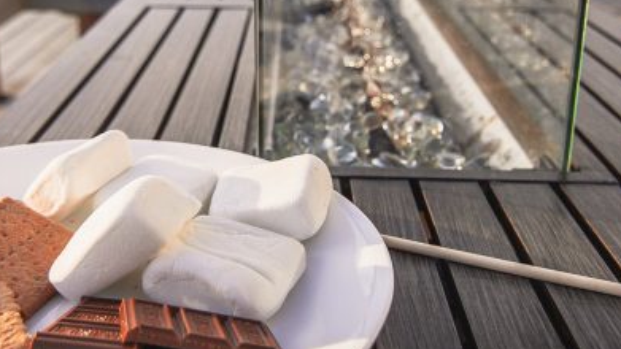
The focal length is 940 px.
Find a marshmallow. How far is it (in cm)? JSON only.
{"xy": [226, 268], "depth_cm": 30.1}
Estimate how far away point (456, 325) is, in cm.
36.4
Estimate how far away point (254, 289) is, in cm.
29.5
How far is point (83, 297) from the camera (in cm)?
31.3
